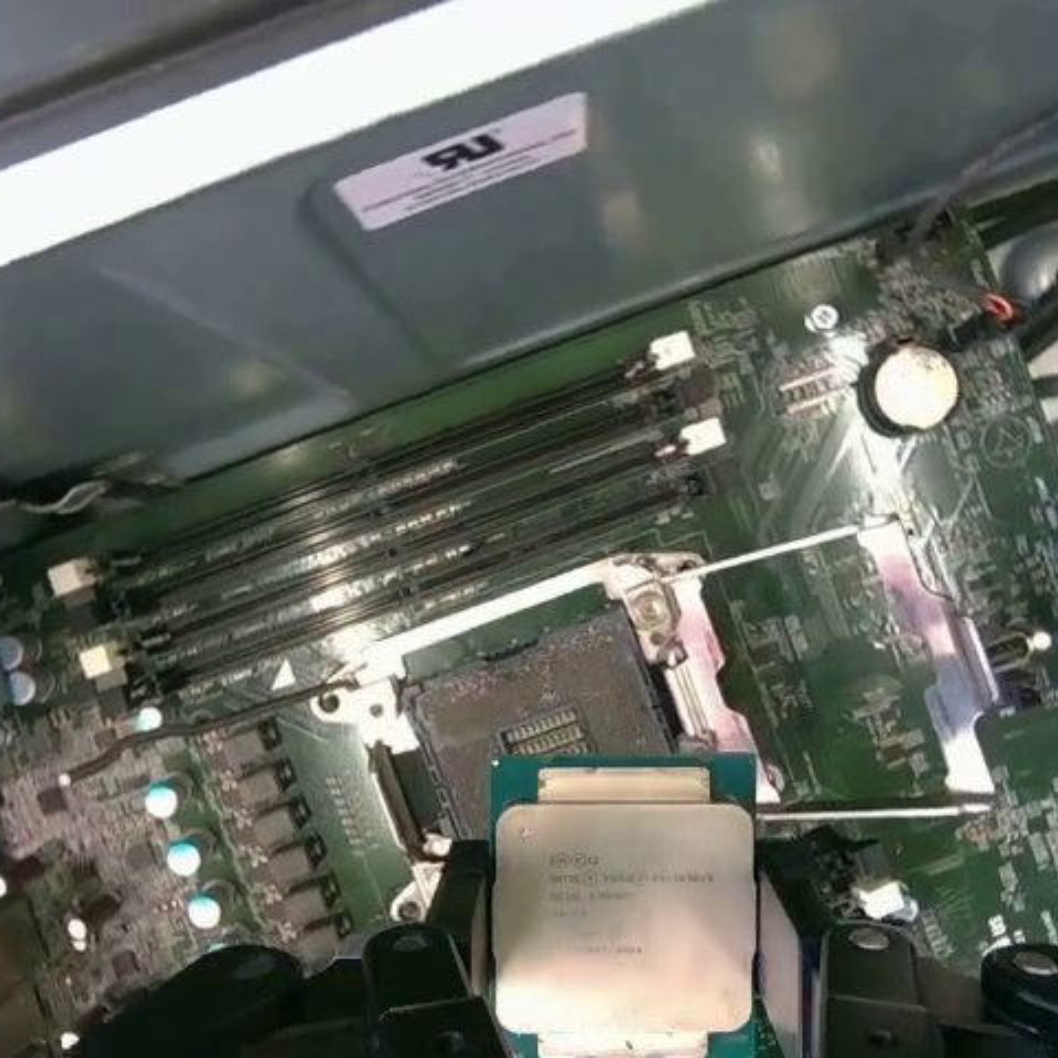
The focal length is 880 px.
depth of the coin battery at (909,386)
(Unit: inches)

8.2

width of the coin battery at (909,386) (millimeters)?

25

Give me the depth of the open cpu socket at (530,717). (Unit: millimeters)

214

